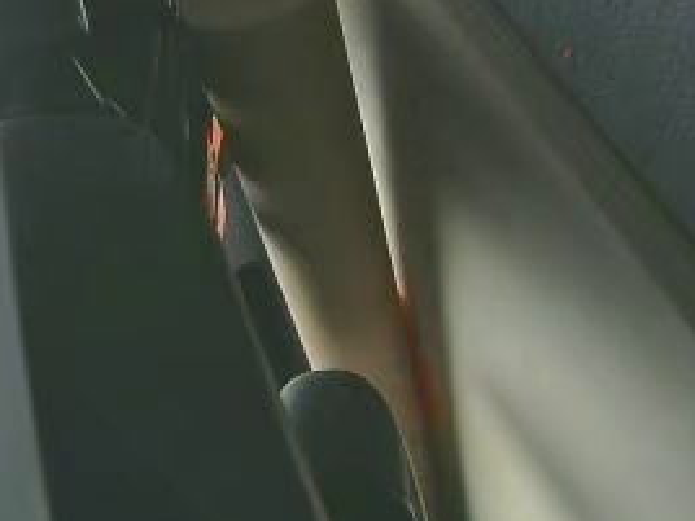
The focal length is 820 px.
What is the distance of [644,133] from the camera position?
9.6 centimetres

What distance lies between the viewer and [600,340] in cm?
11.7

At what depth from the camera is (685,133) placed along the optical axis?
0.09 m

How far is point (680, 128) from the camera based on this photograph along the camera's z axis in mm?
90

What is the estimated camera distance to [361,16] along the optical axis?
0.15 m

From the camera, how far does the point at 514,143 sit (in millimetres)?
115

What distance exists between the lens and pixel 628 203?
0.331ft

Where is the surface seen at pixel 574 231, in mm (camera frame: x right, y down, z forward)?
(30, -4, 110)

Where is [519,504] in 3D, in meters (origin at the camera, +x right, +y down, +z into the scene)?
(0.039, 0.056, 0.192)

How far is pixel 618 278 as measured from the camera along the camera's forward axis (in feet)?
0.34

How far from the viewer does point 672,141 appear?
92 millimetres

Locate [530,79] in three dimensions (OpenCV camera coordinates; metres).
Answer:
(0.024, -0.024, 0.111)
